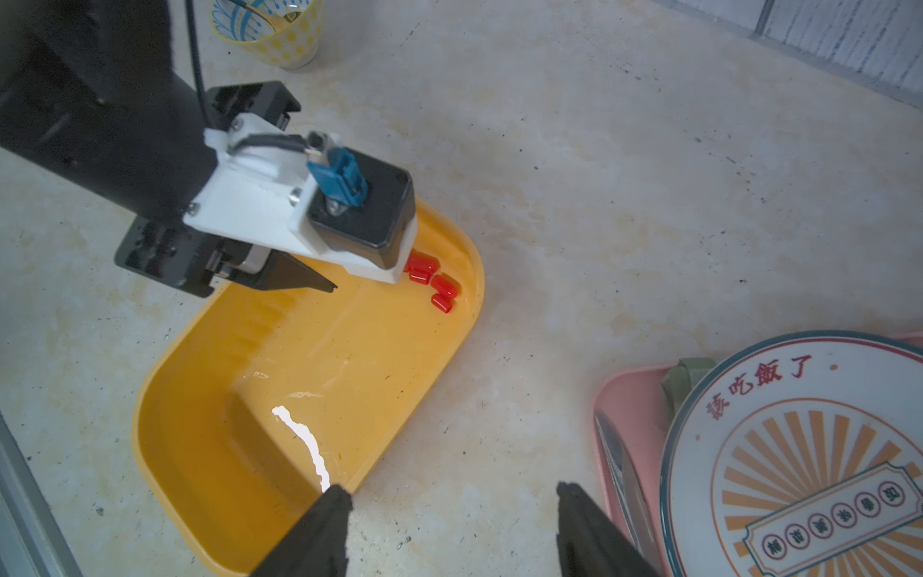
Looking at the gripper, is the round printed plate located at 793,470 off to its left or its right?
Right.
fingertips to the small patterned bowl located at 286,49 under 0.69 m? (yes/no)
Yes.
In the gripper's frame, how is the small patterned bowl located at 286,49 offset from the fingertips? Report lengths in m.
Left by 0.175 m, up by 0.159 m, forward by 0.339 m.
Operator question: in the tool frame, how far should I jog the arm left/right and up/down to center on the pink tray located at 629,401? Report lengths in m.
Right by 0.123 m, down by 0.073 m.
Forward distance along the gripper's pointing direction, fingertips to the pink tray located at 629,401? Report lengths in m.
0.117 m.
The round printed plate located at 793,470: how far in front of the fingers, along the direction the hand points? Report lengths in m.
0.075 m.
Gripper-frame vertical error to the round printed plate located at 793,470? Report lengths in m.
Down by 0.085 m.
